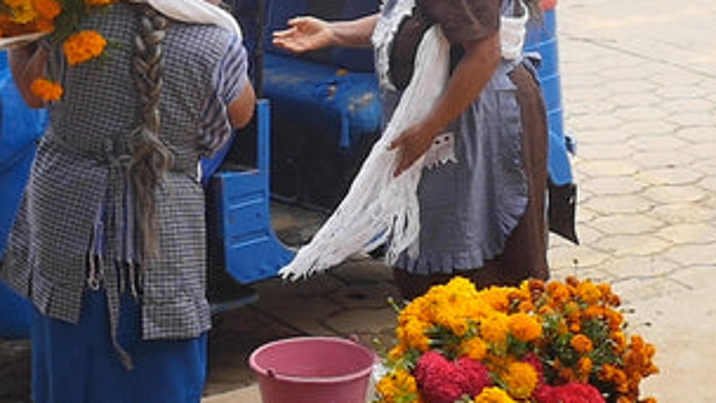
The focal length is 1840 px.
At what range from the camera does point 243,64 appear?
4612 millimetres

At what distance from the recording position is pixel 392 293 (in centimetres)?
698

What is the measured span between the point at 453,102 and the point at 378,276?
2.15m

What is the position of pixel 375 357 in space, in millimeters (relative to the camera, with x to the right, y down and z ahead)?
(50, 442, 5250)

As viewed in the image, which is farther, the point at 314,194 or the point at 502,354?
the point at 314,194

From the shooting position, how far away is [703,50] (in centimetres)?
1072

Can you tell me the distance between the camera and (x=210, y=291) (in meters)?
5.89

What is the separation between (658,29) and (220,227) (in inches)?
242

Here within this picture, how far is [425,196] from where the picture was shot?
5312 mm

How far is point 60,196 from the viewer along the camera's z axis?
4552mm

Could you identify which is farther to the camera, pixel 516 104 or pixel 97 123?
pixel 516 104

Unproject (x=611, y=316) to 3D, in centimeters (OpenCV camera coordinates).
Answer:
(66, 30, 485)

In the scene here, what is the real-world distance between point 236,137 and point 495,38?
109 centimetres

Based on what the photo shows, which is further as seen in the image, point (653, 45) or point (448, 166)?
point (653, 45)

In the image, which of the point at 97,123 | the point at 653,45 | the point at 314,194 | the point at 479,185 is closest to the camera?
the point at 97,123

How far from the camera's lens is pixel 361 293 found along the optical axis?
22.9ft

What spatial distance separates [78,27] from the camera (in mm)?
4352

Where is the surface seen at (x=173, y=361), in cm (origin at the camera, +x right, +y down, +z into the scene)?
(-47, 40, 464)

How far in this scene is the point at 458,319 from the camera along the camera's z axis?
4729mm

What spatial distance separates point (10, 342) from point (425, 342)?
93.0 inches

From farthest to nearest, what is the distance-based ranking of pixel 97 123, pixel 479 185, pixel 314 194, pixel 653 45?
1. pixel 653 45
2. pixel 314 194
3. pixel 479 185
4. pixel 97 123

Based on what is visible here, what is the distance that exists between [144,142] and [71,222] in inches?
10.9

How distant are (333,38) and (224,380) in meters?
1.42
